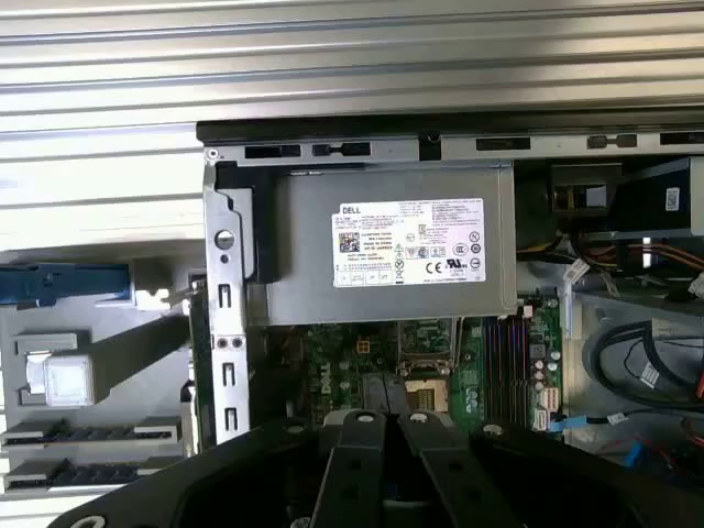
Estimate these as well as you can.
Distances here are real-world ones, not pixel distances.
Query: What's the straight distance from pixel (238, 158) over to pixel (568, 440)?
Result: Looks like 0.370 m.
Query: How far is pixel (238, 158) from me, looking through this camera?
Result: It's 0.210 m away.
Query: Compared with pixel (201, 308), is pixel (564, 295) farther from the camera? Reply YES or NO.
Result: YES
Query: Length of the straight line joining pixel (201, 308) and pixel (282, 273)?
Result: 0.117 m
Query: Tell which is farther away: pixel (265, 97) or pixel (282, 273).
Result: pixel (265, 97)
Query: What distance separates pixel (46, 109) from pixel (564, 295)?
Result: About 0.476 m apart.
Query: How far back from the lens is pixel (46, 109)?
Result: I'd estimate 0.370 m.
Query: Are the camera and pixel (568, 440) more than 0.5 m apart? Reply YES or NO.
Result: NO
